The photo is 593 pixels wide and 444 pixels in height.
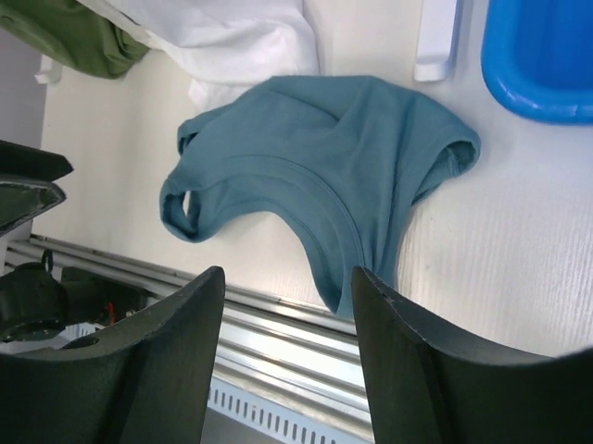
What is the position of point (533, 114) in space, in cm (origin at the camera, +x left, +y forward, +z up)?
(-12.8, 19.4, 6.0)

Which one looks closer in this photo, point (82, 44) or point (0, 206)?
point (0, 206)

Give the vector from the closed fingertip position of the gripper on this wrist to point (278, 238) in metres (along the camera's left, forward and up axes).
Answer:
(0.017, 0.261, 0.005)

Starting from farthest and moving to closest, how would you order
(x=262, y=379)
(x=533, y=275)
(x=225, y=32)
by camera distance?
1. (x=262, y=379)
2. (x=225, y=32)
3. (x=533, y=275)

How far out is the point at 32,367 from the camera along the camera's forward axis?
0.042m

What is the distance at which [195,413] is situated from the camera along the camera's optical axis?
106 millimetres

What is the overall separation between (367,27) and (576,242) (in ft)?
0.906

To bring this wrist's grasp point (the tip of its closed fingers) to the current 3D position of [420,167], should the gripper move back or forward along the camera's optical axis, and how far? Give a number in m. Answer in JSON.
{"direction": "forward", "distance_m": 0.158}

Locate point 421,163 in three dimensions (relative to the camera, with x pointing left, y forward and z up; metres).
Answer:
(-0.105, 0.305, 0.052)

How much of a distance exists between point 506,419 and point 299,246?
1.142 feet

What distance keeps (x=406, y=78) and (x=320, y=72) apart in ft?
0.310

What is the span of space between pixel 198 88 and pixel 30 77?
439 millimetres

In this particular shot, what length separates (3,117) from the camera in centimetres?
64.9

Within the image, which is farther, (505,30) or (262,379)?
(262,379)

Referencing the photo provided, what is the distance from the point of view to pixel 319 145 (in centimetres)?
33.8

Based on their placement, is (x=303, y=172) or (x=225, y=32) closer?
(x=303, y=172)

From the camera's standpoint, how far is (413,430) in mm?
77

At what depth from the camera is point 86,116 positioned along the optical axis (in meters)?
0.594

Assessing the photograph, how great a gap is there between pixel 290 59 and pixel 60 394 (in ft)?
1.250

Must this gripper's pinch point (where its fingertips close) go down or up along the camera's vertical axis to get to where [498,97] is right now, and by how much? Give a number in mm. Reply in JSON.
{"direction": "up", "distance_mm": 92}

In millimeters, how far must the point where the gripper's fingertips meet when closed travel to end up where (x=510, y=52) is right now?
175

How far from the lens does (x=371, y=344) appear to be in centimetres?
11.7

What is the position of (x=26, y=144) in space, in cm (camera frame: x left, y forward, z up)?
(51.4, 68.3, 15.3)

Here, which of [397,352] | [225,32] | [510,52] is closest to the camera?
[397,352]

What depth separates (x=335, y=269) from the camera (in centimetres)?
37.1

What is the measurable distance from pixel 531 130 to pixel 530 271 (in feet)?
0.381

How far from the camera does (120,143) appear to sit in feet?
1.802
